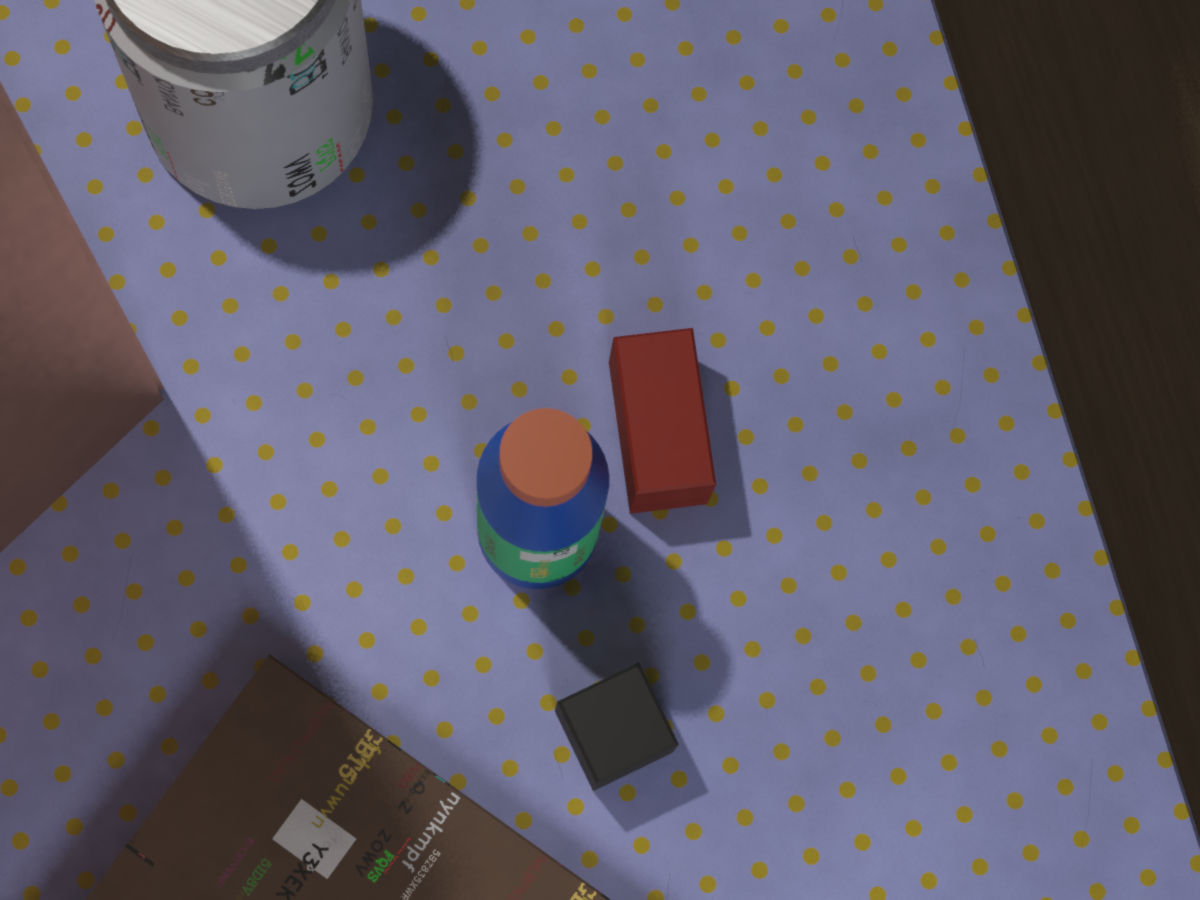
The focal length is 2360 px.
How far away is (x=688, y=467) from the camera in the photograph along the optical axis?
33.93 inches

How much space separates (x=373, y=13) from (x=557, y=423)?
24.8 cm

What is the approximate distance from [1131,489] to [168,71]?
939mm

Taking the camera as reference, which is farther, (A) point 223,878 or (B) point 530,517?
(A) point 223,878

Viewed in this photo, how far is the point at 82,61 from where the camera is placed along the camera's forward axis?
36.47 inches

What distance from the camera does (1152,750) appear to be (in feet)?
2.906

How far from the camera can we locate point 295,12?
778 millimetres

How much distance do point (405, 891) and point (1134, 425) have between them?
0.867 m

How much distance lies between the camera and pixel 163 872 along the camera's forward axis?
84.5 centimetres

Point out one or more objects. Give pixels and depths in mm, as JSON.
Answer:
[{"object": "block", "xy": [661, 420], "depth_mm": 865}, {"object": "bottle", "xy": [540, 498], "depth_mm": 762}]

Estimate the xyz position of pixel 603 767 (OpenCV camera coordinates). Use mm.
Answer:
(1, 113, 842)

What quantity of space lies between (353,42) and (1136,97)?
931 mm

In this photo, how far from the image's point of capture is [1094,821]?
87.9 cm

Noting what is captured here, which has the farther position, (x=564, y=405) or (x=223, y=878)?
(x=564, y=405)

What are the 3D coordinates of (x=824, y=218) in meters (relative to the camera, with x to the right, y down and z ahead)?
(0.088, -0.091, 0.926)

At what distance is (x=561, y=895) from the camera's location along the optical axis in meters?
0.850

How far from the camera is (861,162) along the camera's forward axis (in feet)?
3.059

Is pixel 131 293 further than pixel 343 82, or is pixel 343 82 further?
pixel 131 293
